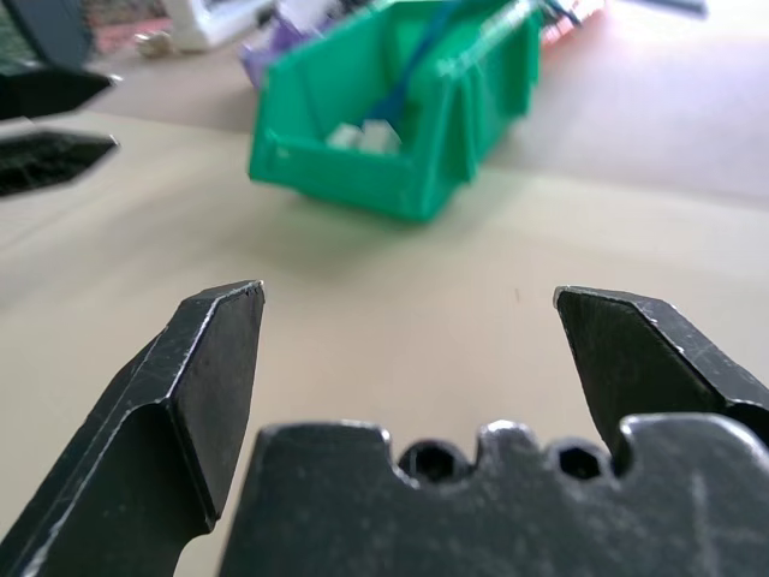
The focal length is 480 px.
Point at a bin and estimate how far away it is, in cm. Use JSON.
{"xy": [471, 84], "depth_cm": 23.1}
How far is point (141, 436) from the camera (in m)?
0.06
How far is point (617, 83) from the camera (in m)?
0.30
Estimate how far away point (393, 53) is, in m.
0.33
